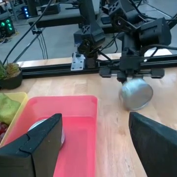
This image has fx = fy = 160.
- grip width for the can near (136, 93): 3.5 in
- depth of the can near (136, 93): 16.2 in
